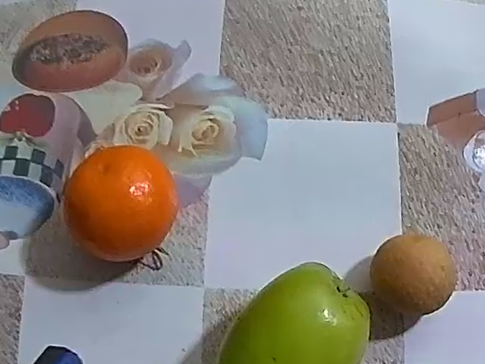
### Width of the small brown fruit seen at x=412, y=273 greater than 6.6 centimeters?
no

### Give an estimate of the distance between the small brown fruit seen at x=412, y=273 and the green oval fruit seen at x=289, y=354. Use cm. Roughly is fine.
4 centimeters

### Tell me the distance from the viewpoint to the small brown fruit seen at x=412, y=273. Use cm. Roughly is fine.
15 centimeters

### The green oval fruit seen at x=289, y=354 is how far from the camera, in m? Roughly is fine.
0.13 meters

